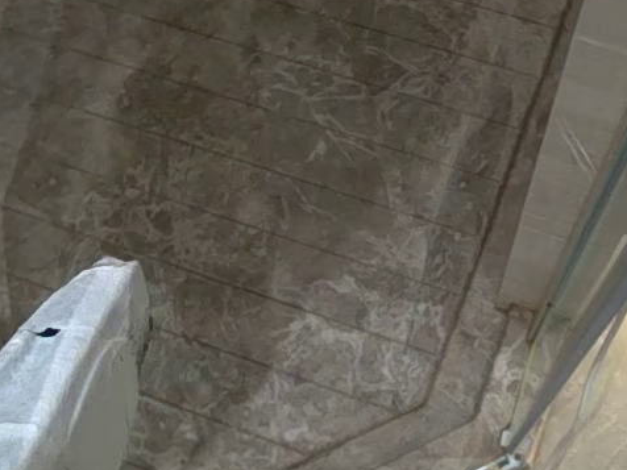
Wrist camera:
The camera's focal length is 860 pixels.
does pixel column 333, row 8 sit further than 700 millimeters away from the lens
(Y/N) Y
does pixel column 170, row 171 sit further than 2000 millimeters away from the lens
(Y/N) N
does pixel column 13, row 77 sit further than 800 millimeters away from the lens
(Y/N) Y
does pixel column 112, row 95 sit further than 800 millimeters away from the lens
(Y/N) Y
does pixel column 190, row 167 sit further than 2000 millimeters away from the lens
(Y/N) N
